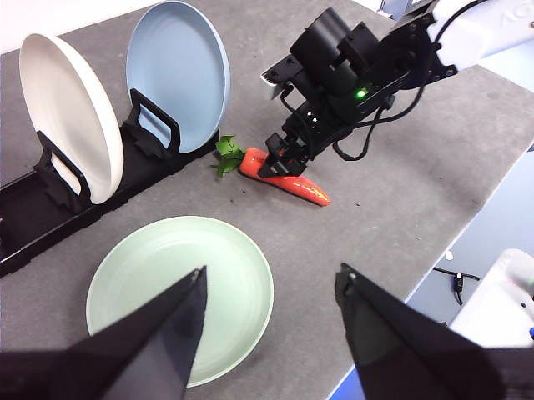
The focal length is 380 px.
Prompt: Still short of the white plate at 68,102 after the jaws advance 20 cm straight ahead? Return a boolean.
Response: True

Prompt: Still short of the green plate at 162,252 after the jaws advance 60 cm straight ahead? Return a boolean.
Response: False

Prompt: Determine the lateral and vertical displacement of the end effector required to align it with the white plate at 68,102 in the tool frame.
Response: Left 25.1 cm and up 2.1 cm.

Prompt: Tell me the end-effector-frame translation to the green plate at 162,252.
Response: Left 13.7 cm, down 15.1 cm and forward 30.8 cm.

